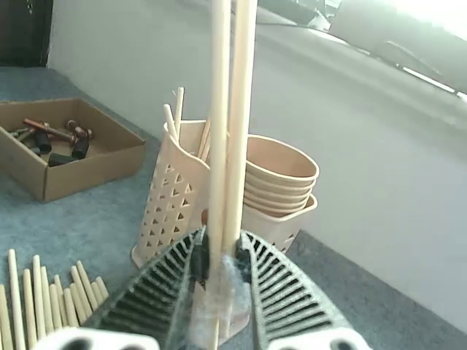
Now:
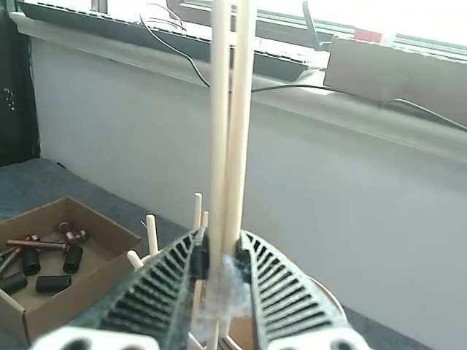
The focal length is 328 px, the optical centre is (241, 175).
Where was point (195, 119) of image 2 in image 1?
[209, 50]
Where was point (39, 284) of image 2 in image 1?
[51, 159]
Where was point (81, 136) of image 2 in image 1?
[92, 52]
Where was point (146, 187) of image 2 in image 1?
[148, 110]
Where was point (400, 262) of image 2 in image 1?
[359, 198]
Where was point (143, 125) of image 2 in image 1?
[157, 48]
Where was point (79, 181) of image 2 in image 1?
[83, 95]
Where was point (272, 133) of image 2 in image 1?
[276, 72]
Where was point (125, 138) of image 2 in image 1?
[137, 59]
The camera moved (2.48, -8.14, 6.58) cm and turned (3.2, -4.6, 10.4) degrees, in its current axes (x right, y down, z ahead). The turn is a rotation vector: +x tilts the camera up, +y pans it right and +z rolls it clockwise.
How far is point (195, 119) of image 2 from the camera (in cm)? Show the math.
In image 1: (209, 50)
Lens distortion: small
With the camera's turn undone = (209, 50) rotated by (-3.2, 4.6, -10.4) degrees = (216, 76)
Parallax in y = 76 − 119 = -43 px
Pixels from centre = 76 − 175 = -99 px
Depth = (focal length × move down − pixels from centre × move ahead) ÷ parallax = (328 × (-8.14) − (-99) × 6.58) ÷ (-43) = (-2669.92 − (-651.42)) ÷ (-43) = -2018.5 ÷ (-43) = 46.9 cm
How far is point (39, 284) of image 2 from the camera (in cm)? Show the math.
In image 1: (51, 159)
Lens distortion: small
With the camera's turn undone = (51, 159) rotated by (-3.2, 4.6, -10.4) degrees = (86, 208)
Parallax in y = 208 − 284 = -76 px
Pixels from centre = 208 − 175 = 33 px
Depth = (focal length × move down − pixels from centre × move ahead) ÷ parallax = (328 × (-8.14) − 33 × 6.58) ÷ (-76) = (-2669.92 − 217.14) ÷ (-76) = -2887.06 ÷ (-76) = 38.0 cm
